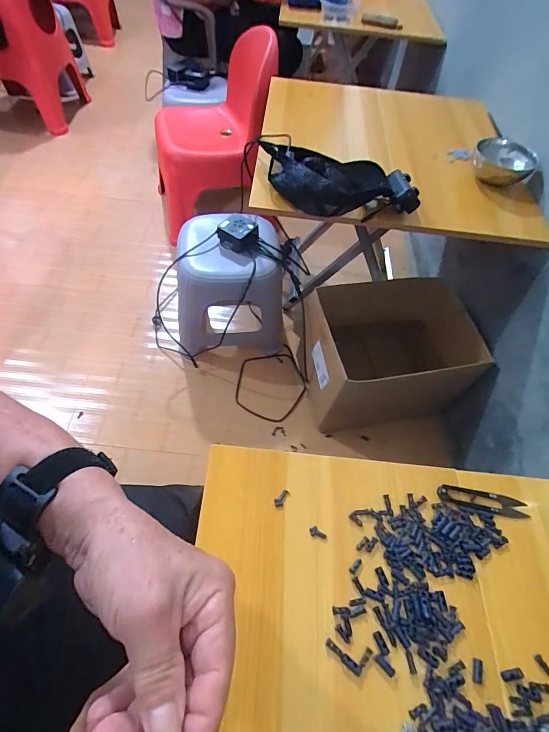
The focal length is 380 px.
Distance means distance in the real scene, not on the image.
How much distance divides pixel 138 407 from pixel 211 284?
1.292ft

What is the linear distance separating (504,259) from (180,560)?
899 mm

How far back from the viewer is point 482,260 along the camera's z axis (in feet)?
2.823

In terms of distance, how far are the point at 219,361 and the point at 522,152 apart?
88.3 cm

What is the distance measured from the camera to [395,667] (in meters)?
0.359

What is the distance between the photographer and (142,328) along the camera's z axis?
3.850 ft

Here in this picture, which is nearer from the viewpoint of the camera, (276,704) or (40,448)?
(40,448)

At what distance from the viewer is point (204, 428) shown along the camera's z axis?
1012mm

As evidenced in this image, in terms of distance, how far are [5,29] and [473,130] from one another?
6.483ft

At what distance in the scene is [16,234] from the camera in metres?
1.437

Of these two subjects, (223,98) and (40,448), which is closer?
(40,448)

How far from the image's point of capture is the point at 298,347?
1150mm

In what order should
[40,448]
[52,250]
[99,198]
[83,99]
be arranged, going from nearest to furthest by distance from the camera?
[40,448], [52,250], [99,198], [83,99]

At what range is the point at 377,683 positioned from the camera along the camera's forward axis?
13.85 inches

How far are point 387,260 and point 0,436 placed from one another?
1.362 meters

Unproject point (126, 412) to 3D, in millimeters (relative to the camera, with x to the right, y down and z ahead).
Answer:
(-402, 123, 1006)

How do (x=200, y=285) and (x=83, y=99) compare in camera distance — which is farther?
(x=83, y=99)

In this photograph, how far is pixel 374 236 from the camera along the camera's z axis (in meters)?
0.978

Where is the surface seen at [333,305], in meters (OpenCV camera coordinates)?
(0.155, -0.161, 0.993)

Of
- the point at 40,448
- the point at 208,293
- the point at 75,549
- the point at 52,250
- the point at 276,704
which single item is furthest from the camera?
the point at 52,250

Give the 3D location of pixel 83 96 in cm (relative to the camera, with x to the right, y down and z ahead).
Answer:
(-110.0, -155.2, 205.5)

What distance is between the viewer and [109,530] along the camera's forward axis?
22.4cm

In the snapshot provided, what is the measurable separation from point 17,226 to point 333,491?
5.439 ft
